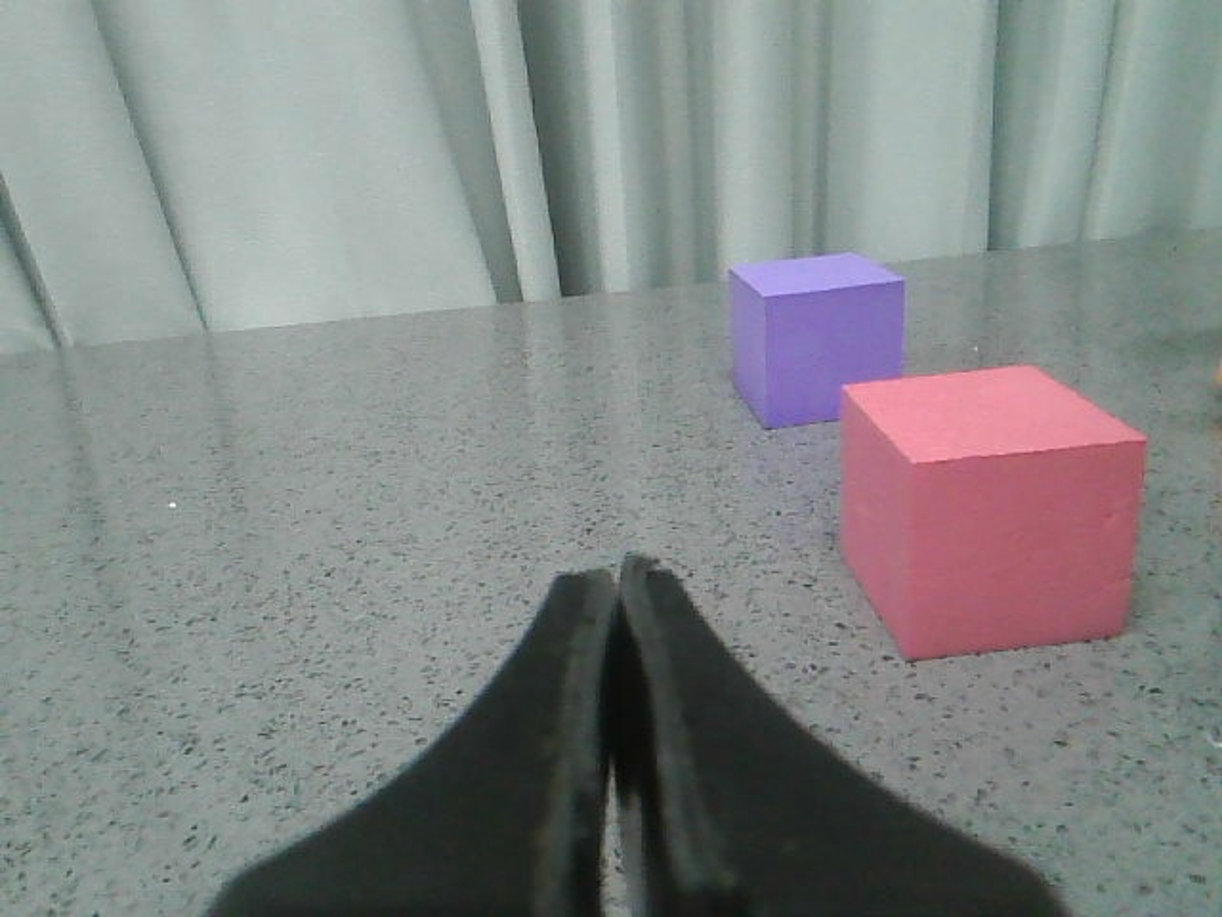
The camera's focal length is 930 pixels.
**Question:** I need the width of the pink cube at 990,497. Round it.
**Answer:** 3 inches

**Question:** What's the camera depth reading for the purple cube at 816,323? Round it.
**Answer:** 15 inches

